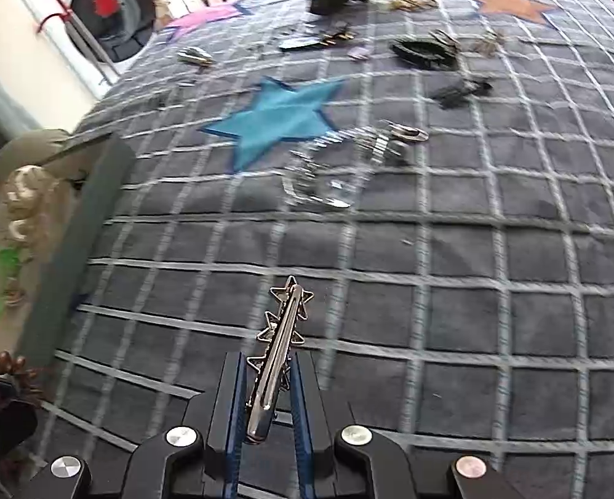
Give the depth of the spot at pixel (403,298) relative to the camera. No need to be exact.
approximately 7 inches
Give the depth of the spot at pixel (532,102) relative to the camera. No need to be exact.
approximately 9 inches
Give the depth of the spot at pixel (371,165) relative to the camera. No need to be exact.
approximately 9 inches
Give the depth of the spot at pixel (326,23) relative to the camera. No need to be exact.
approximately 15 inches
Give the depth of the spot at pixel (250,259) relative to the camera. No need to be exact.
approximately 9 inches
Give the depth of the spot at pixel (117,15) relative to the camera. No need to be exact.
approximately 56 inches
